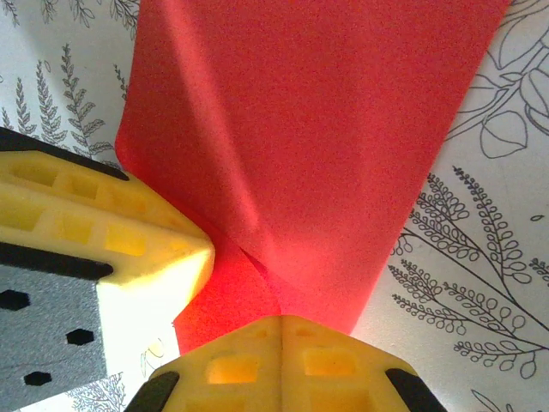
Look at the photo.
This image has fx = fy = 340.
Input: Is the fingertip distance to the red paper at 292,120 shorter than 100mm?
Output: yes
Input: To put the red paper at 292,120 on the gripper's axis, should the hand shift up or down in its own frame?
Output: up
